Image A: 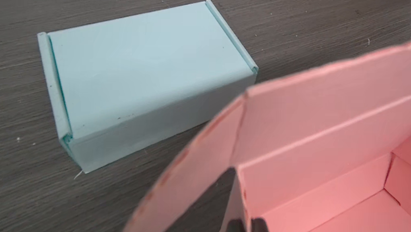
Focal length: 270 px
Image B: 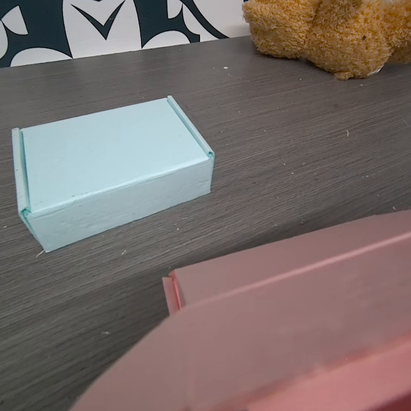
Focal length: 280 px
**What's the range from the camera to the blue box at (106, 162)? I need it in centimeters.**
22.8 cm

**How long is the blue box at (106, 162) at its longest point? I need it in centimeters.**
15.4 cm

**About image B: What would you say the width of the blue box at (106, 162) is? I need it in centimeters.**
11.0 cm

